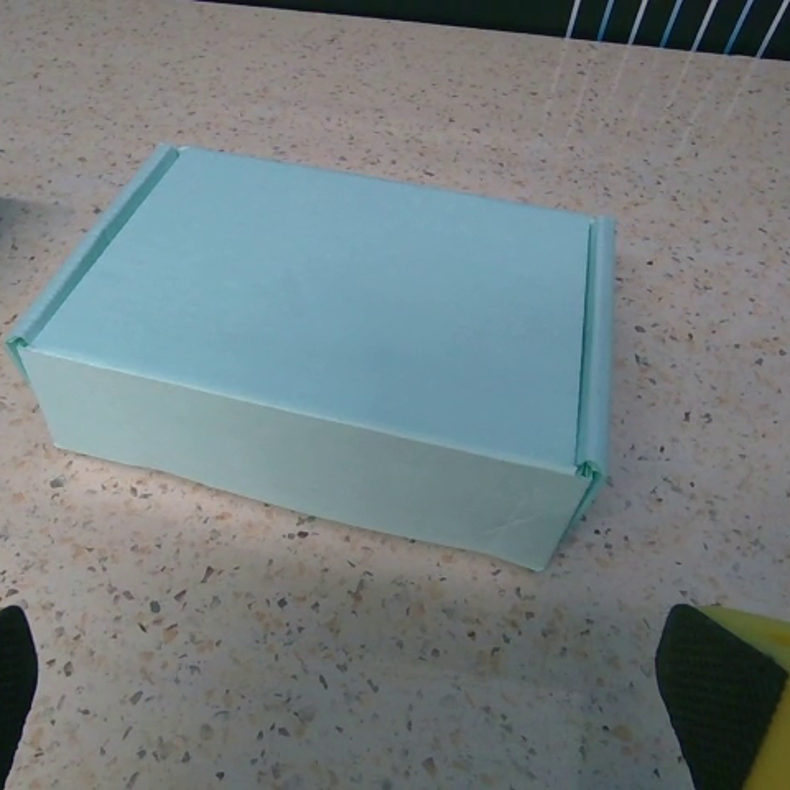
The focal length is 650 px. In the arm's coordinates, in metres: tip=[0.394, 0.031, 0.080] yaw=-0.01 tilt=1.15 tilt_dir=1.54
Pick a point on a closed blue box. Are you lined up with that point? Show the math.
Closed blue box: pixel (316, 346)
Spot straight below the gripper: (334, 748)
Offset right in the image ≈ -0.006 m
Offset up in the image ≈ 0.085 m
Image right, in the arm's axes = (cos(yaw), sin(yaw)) = (cos(-0.01), sin(-0.01)) = (1.000, -0.010)
Image up, in the arm's axes = (-sin(yaw), cos(yaw)) = (0.010, 1.000)
Move = offset right × image right + offset up × image up = -0.006 × (1.000, -0.010) + 0.085 × (0.010, 1.000) = (-0.005, 0.085) m
Goal = tip + move = (0.394, 0.031) + (-0.005, 0.085) = (0.389, 0.116) m
Length of the move = √((-0.005)² + 0.085²) = 0.085 m
Lined up (within 0.02 m)? 0.085 ≥ 0.02, so no
